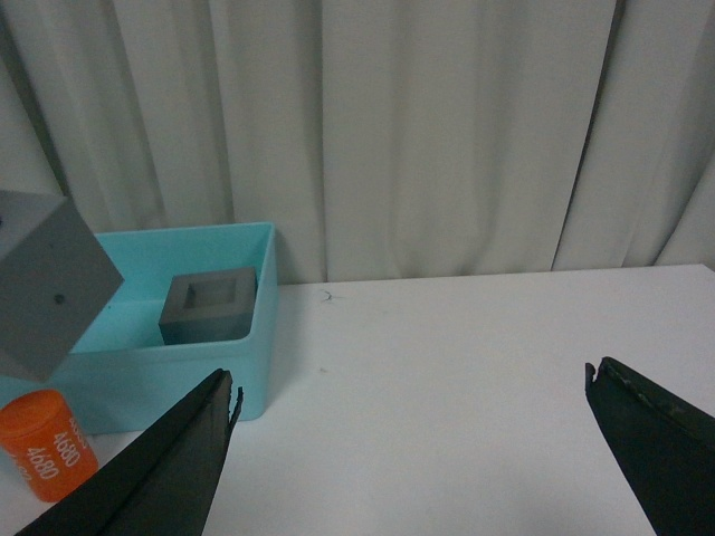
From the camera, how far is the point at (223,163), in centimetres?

53.4 cm

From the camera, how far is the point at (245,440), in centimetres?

40.4 cm

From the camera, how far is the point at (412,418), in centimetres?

42.3 cm

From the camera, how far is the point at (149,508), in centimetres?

6.8 cm

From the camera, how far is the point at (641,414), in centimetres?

8.3 cm

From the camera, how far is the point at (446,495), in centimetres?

35.6 cm

